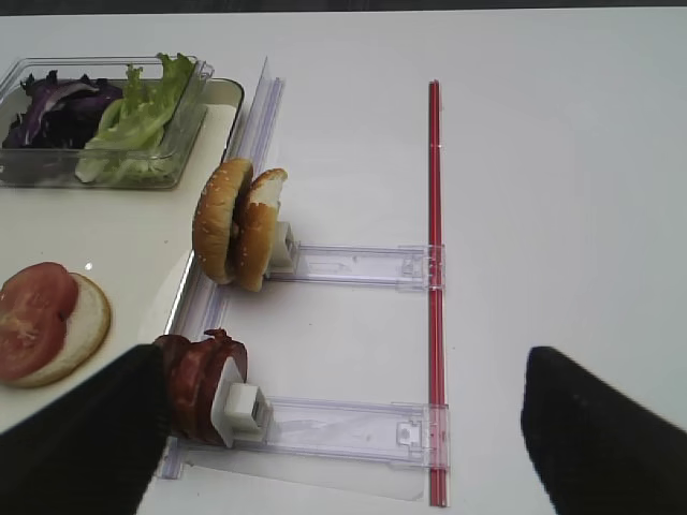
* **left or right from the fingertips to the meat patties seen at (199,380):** Left
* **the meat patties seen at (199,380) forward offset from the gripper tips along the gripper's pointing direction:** 15 cm
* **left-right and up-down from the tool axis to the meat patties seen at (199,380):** 8 cm to the left; 11 cm down
